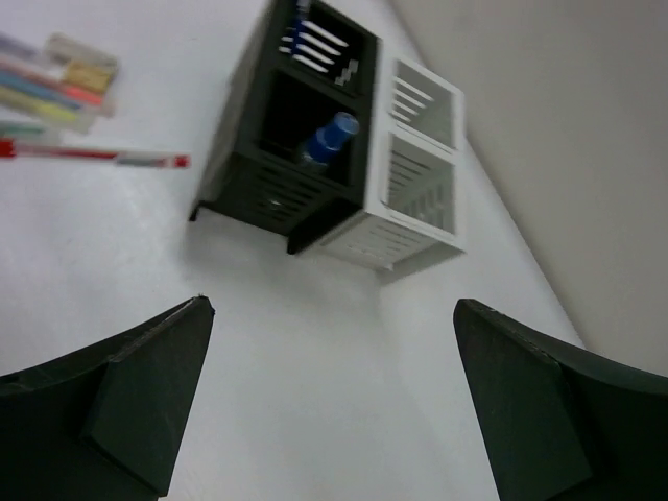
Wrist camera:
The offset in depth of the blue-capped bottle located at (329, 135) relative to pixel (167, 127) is -4in.
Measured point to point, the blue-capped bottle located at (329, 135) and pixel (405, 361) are 10in apart.
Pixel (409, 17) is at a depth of 25in.
